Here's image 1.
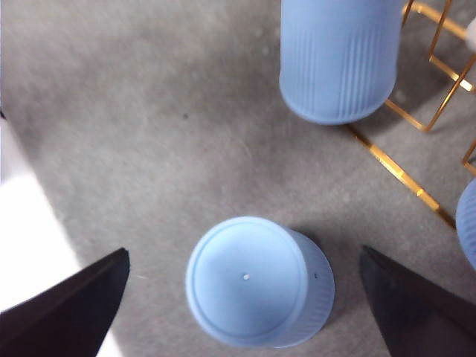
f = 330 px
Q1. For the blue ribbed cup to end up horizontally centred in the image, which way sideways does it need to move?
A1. Left

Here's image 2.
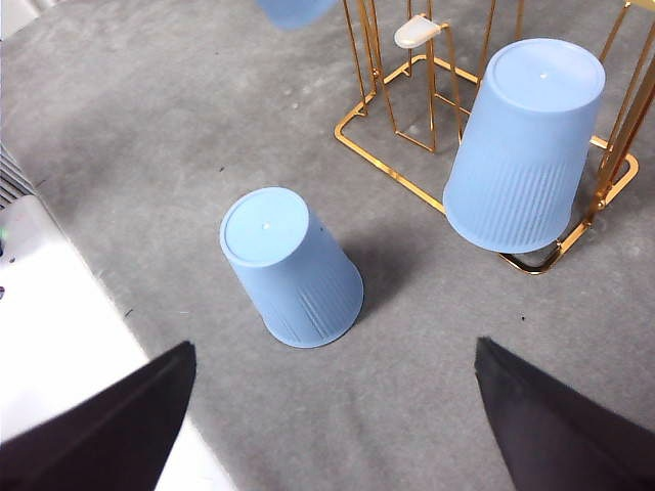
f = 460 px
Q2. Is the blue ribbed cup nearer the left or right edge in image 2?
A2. Right

